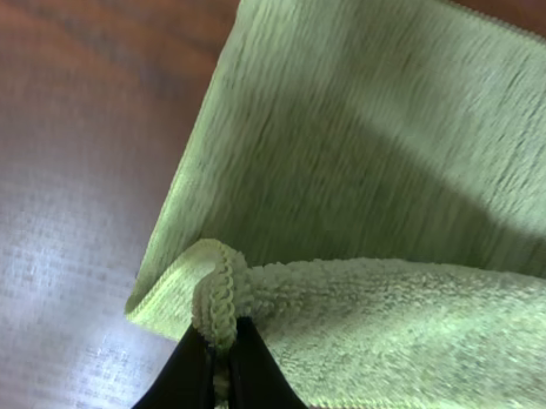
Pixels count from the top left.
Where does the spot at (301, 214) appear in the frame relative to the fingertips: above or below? above
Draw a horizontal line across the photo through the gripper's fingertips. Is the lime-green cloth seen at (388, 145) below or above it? above
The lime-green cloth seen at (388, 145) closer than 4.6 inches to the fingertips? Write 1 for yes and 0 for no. 1
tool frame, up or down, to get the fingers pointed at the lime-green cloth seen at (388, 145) up
